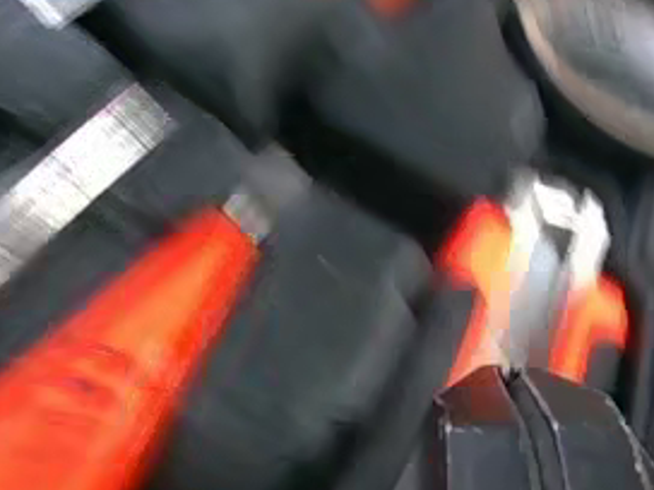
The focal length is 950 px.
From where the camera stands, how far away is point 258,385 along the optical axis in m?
0.11

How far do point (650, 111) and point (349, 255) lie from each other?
8.1 centimetres

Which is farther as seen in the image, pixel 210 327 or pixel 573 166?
pixel 573 166

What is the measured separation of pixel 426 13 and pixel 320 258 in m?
0.07

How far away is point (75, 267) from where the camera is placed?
11.0 cm

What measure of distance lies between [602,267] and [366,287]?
0.149ft

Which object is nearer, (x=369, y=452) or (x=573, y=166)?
(x=369, y=452)

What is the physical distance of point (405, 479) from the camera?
3.21 inches

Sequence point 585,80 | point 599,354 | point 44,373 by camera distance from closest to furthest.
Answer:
1. point 44,373
2. point 599,354
3. point 585,80

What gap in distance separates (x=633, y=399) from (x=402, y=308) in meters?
0.04

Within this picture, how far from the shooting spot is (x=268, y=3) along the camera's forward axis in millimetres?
148

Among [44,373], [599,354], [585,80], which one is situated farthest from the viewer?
[585,80]

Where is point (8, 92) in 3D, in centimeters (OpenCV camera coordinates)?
(-3.9, -1.8, 12.3)

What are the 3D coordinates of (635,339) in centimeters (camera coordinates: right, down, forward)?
(4.6, 1.4, 13.7)

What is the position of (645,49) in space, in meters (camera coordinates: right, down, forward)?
(0.063, -0.039, 0.186)

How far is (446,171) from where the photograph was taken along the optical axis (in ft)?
0.48

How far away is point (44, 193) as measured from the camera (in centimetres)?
11.4

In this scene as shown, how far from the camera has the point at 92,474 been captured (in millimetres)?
89

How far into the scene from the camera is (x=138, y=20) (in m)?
0.14

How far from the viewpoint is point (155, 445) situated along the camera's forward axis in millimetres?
96

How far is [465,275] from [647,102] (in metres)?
0.07

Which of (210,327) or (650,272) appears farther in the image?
(650,272)

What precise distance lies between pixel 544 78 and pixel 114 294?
9.5 centimetres
